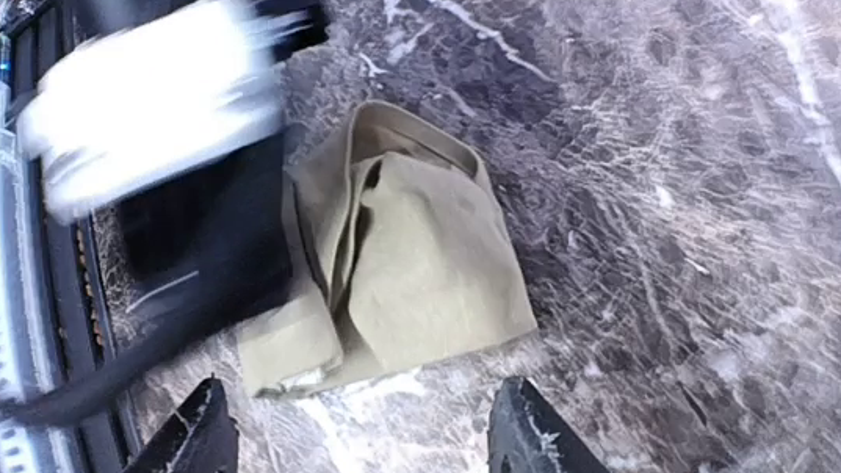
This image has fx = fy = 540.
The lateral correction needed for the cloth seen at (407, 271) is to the right.
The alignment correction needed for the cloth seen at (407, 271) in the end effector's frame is 1.7 cm to the right and 3.1 cm down.
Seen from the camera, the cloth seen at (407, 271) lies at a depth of 18.9 cm.
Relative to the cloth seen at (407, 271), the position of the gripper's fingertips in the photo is lower.
